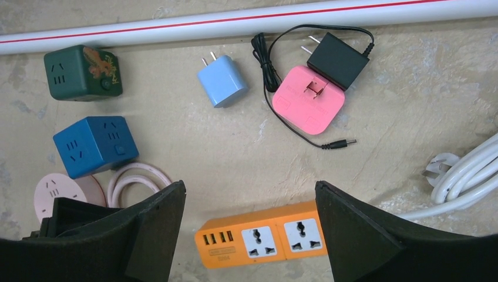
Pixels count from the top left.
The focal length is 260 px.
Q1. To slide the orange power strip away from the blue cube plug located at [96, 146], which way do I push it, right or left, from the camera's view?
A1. Right.

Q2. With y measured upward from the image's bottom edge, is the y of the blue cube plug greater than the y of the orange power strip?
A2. Yes.

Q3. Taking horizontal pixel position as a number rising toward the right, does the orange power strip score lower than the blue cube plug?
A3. No.

